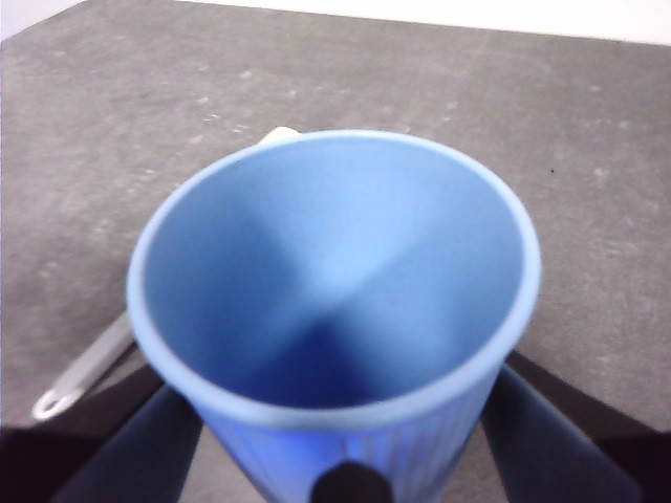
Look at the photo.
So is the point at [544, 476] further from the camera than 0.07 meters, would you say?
Yes.

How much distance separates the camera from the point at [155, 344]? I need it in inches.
2.9 inches.

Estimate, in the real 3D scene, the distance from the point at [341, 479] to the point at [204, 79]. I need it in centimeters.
58.1 centimeters.

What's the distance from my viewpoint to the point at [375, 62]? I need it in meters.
0.575 meters.

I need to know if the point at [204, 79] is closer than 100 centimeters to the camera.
Yes.

